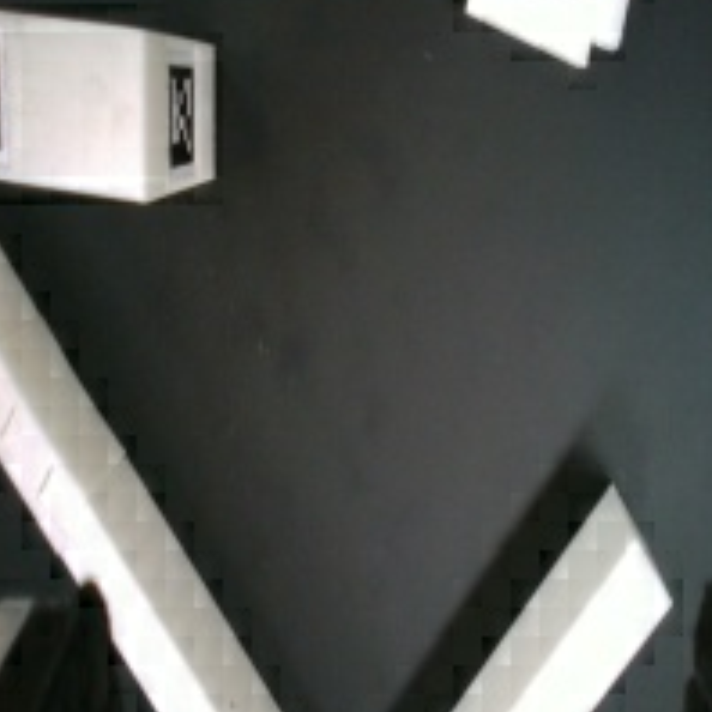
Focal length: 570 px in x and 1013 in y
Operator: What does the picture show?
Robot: Several white blocks or box-like objects lie around the edges of a dark surface, one of them with a black-and-white marker on its end.
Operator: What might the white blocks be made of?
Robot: Possibly cardboard, paper or plastic; it's hard to tell
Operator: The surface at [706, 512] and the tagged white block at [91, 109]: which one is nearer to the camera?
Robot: tagged white block at [91, 109]
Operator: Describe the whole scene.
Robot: A plain dark surface fills the middle of the view, with white objects cut off by the edges of the photo. A white block with a black-and-white marker is at the upper left, long white pieces slant in at the lower left and lower right, and part of another white object shows at the top right. Dark shapes, probably parts of the gripper, are at the lower left and right edges.
